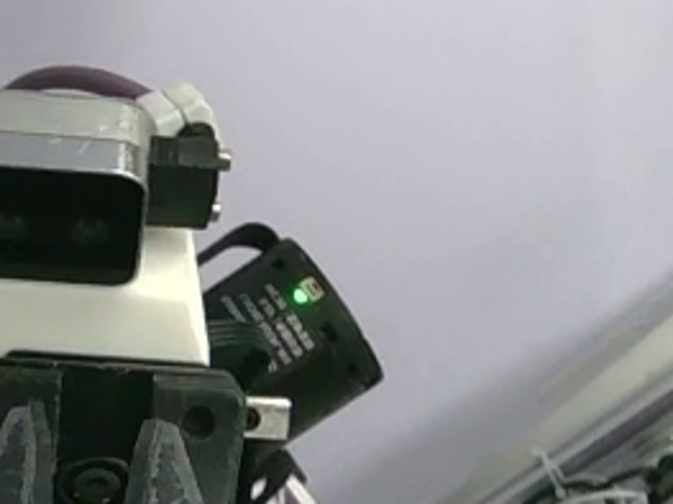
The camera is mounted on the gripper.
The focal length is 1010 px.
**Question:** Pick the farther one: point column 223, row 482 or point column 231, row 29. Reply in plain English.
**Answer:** Point column 231, row 29 is the farther one.

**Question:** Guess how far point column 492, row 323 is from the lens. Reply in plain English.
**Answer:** Roughly 32.9 inches from the viewpoint.

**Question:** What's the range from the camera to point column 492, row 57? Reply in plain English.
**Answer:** The camera is 31.0 inches from point column 492, row 57.

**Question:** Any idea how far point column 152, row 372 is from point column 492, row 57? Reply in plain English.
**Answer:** My estimate is 24.2 inches.

